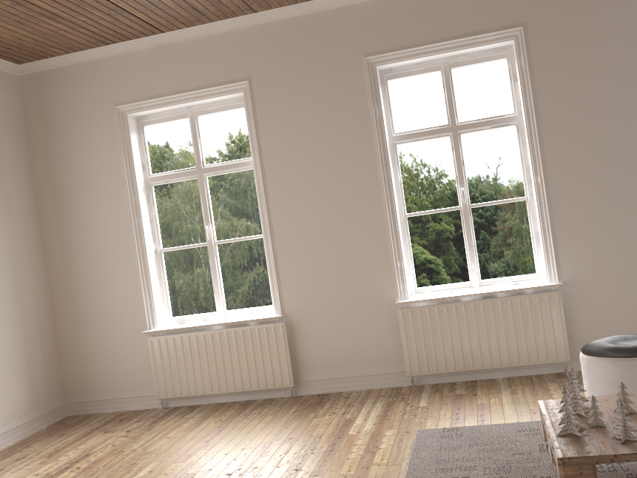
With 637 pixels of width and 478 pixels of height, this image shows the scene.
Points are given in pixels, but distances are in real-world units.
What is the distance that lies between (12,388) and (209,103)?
2.79m

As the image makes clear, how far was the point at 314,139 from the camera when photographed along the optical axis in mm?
5237

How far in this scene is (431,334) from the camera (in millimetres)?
5006

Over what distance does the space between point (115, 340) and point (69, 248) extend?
0.91 metres

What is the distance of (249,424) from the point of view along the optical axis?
4.71m

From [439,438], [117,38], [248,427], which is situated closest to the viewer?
[439,438]

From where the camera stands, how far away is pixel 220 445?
4.32m

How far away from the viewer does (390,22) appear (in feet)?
16.6

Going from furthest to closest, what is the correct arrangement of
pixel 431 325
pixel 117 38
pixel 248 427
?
pixel 117 38 > pixel 431 325 > pixel 248 427

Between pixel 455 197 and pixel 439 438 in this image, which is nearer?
pixel 439 438

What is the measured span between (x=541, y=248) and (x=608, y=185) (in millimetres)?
676

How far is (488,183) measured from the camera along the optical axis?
202 inches

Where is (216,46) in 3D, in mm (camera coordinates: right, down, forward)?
(-836, -1575, 5397)

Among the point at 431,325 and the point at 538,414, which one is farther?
the point at 431,325

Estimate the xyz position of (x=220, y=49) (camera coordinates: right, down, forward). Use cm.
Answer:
(-80, -156, 539)

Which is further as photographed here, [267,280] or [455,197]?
[267,280]

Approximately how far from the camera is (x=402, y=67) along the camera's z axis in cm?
524

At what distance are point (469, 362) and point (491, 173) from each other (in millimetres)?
1478

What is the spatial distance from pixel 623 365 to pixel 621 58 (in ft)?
7.83

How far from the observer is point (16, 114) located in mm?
5742

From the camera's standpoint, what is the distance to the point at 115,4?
469 centimetres

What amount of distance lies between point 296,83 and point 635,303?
10.1ft

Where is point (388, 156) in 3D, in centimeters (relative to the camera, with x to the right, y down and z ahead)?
(55, -65, 514)
